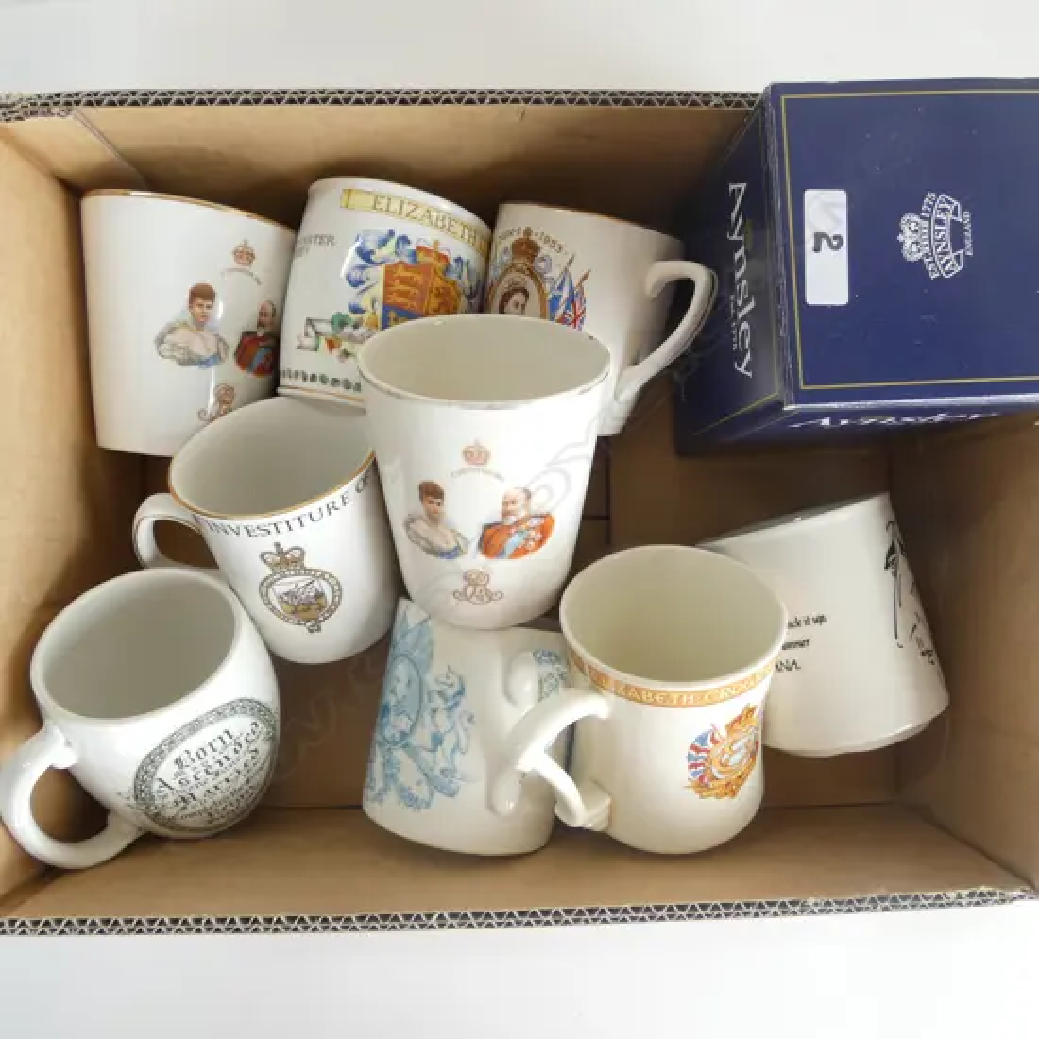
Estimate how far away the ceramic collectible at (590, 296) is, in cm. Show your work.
Edge pixels: (499, 206), (681, 355)
Actual size ≈ 9.7 cm
Size in the image = √((681 − 499)² + (355 − 206)²) = 235 px
Focal length ≈ 920 px
Depth = focal length × actual size / size in the image = 920 × 9.7 / 235 = 38.0 cm
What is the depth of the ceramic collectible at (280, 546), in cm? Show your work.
Edge pixels: (286, 396), (286, 661)
Actual size ≈ 11.0 cm
Size in the image = 661 − 396 = 265 px
Depth = focal length × actual size / size in the image = 920 × 11.0 / 265 = 38.2 cm
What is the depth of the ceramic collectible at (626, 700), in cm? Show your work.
Edge pixels: (699, 547), (614, 840)
Actual size ≈ 11.9 cm
Size in the image = √((699 − 614)² + (840 − 547)²) = 305 px
Depth = focal length × actual size / size in the image = 920 × 11.9 / 305 = 35.9 cm
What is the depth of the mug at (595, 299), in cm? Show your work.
Edge pixels: (500, 205), (681, 354)
Actual size ≈ 9.7 cm
Size in the image = √((681 − 500)² + (354 − 205)²) = 234 px
Depth = focal length × actual size / size in the image = 920 × 9.7 / 234 = 38.1 cm
